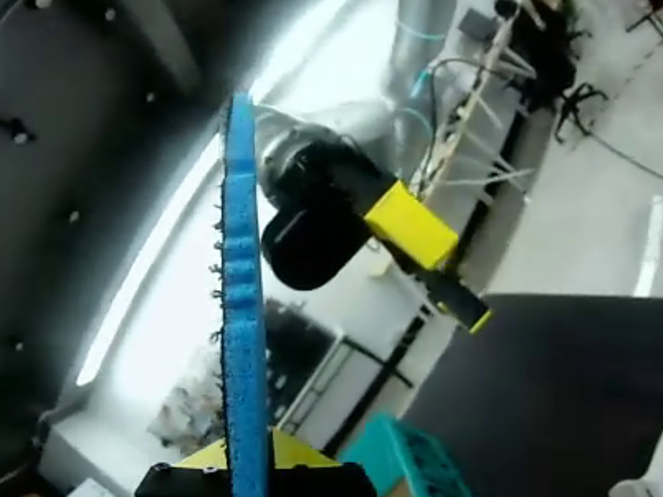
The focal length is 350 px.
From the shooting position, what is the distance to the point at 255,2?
3.037 m

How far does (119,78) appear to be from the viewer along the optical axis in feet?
7.297

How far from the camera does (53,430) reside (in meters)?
2.250

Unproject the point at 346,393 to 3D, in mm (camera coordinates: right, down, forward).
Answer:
(173, 1338, 3055)

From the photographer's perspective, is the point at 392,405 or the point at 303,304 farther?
the point at 303,304

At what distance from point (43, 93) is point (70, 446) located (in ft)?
10.392

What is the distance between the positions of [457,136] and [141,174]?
2786 millimetres

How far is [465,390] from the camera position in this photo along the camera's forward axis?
67.1 centimetres

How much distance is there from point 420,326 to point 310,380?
1.186 metres

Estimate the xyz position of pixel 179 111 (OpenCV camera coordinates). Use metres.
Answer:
(-1.349, -1.346, 2.891)

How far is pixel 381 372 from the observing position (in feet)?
10.133

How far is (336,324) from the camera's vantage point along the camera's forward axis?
306.7 cm

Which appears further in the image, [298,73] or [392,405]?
[298,73]

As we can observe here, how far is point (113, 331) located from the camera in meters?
2.697

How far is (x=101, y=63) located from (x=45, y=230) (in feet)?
4.872

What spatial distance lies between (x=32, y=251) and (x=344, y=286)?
109.99 inches

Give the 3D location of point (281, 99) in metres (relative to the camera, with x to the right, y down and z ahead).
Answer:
(-0.439, -1.530, 3.318)

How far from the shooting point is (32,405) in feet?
7.766

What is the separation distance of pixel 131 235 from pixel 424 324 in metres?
2.811

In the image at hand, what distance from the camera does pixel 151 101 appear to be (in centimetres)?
278.6
